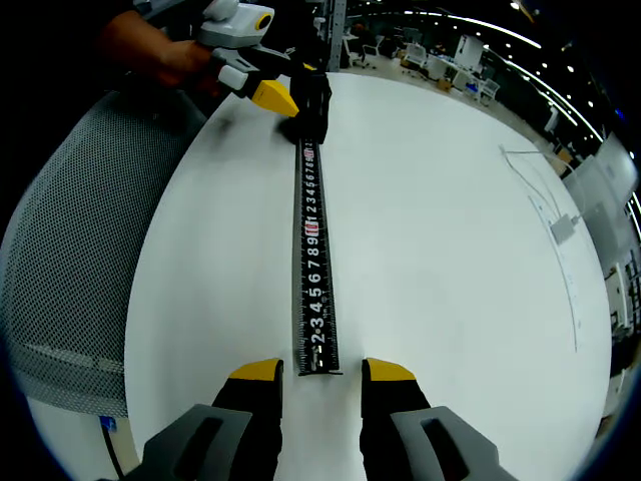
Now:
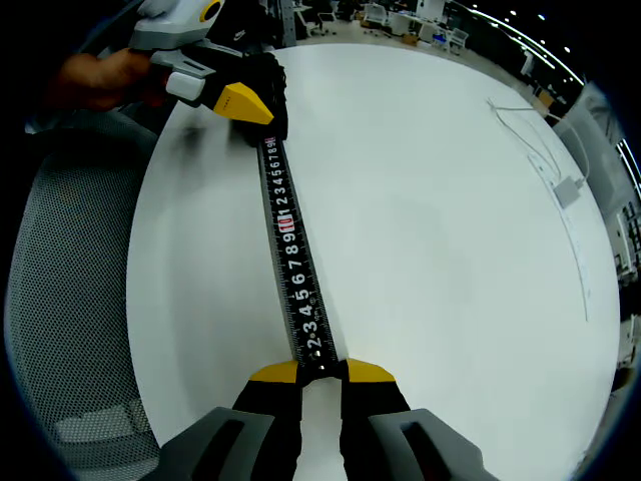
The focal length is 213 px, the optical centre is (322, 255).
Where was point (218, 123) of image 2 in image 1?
[264, 122]
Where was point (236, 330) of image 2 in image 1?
[246, 283]
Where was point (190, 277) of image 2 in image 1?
[214, 232]
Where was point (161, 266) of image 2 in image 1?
[188, 219]
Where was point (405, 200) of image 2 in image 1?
[413, 210]
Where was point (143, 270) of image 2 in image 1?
[168, 219]
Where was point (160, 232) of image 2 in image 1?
[194, 193]
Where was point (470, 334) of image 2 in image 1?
[461, 332]
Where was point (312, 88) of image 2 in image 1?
[349, 112]
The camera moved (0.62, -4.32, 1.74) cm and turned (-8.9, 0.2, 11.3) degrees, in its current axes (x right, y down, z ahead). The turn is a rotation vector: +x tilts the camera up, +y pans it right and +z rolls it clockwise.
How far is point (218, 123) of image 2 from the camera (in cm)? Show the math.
Same point in image 1: (264, 122)
Lens distortion: too large to triangulate
Estimated depth ≈ 20.3 cm
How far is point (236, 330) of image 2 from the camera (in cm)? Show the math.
Same point in image 1: (246, 283)
Lens distortion: too large to triangulate
Estimated depth ≈ 13.1 cm
